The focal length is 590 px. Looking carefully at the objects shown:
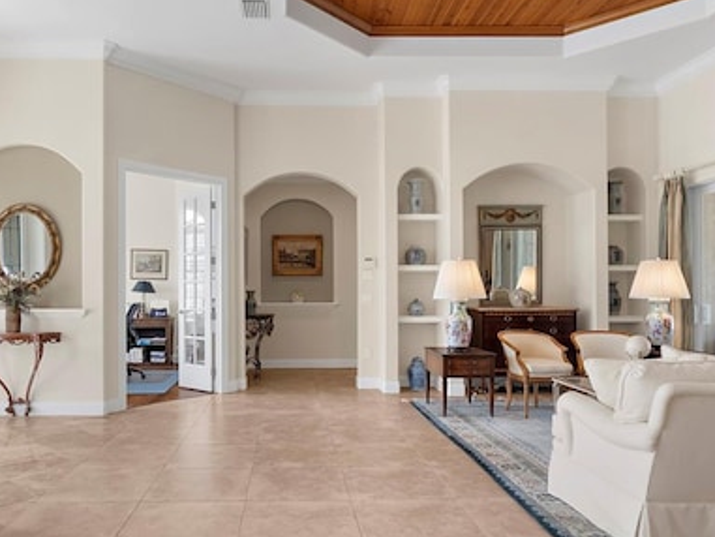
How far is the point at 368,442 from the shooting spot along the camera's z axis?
4.61 meters

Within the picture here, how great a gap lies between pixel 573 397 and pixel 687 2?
4048mm

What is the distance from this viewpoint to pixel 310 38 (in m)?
5.48

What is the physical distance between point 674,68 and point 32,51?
6.51m

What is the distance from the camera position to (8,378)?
533 centimetres

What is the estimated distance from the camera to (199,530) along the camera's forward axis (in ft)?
9.40

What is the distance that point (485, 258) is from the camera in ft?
24.5

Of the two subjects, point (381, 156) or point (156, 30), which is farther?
point (381, 156)

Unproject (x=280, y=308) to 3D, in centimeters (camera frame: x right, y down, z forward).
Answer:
(-121, 63, 905)

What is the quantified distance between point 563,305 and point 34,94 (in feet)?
20.7

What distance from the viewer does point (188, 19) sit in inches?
199

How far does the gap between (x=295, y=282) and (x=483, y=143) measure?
12.3 feet

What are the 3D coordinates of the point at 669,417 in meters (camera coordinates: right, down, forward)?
(1.26, 0.61, 2.56)

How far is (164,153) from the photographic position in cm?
605

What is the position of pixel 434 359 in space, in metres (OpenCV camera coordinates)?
(0.71, 0.88, 5.79)

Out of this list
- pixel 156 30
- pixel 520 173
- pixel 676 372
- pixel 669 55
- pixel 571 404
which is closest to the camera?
pixel 676 372

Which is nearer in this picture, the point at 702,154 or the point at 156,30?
the point at 156,30

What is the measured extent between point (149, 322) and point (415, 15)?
526 centimetres

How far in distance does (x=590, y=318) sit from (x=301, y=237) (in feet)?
14.0

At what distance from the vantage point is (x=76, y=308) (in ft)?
18.0

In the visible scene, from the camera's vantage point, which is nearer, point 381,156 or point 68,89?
point 68,89

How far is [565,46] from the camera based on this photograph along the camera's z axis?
6.23 metres

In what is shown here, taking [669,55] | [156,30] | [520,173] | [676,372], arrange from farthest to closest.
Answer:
1. [520,173]
2. [669,55]
3. [156,30]
4. [676,372]
